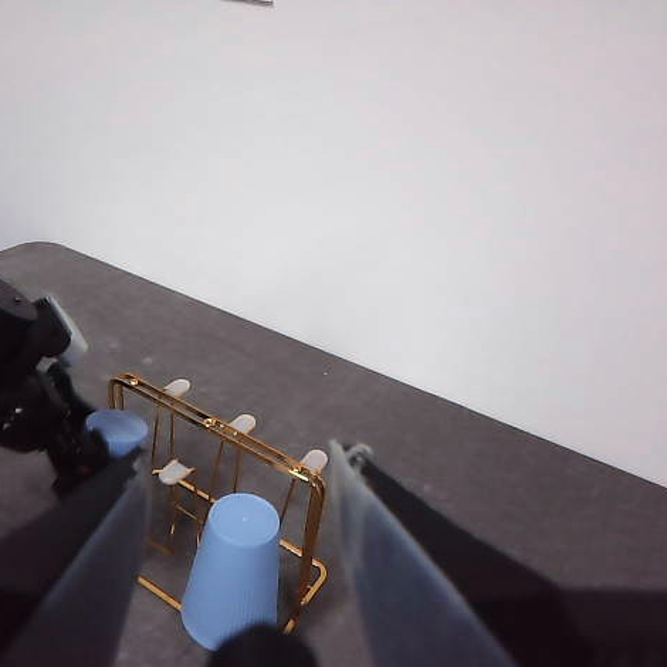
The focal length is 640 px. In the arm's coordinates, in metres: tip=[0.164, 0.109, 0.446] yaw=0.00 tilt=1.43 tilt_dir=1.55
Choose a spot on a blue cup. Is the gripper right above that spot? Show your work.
Blue cup: pixel (232, 588)
Going straight down, the gripper lands at: (218, 642)
Error right in the picture ≈ 0.031 m
Error up in the picture ≈ 0.228 m
Picture right, in the arm's axes = (cos(yaw), sin(yaw)) = (cos(0.00), sin(0.00)) = (1.000, 0.000)
Picture up, in the arm's axes = (-sin(yaw), cos(yaw)) = (0.000, 1.000)
Move = error right × picture right + error up × picture up = 0.031 × (1.000, 0.000) + 0.228 × (0.000, 1.000) = (0.031, 0.228) m
Goal = tip + move = (0.164, 0.109) + (0.031, 0.228) = (0.195, 0.337) m
Distance to move = √(0.031² + 0.228²) = 0.230 m
Lined up (within 0.02 m)? 0.230 ≥ 0.02, so no
